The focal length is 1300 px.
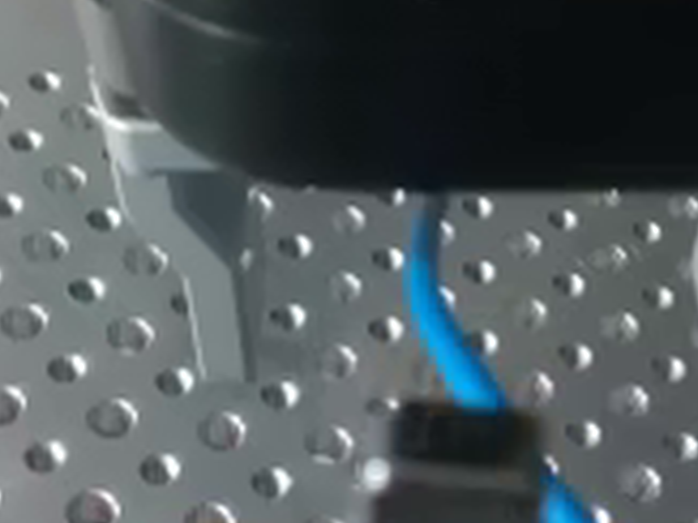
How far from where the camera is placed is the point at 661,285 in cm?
28.4

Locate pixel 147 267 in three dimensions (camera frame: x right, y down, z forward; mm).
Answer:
(-41, 1, 267)

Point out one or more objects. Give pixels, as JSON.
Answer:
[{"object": "blue cable", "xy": [438, 306]}]

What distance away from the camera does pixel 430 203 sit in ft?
0.913

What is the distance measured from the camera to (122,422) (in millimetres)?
242

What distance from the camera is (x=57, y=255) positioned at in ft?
0.872

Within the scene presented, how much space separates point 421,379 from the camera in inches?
10.08

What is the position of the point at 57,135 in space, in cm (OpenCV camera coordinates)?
(-6.3, -2.8, 28.7)

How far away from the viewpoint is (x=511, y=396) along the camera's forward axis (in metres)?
0.256

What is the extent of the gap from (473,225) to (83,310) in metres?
0.087

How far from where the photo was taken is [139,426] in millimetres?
238

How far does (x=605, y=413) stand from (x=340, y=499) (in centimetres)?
5.9

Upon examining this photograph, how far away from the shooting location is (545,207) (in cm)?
29.5

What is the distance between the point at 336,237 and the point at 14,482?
0.285ft
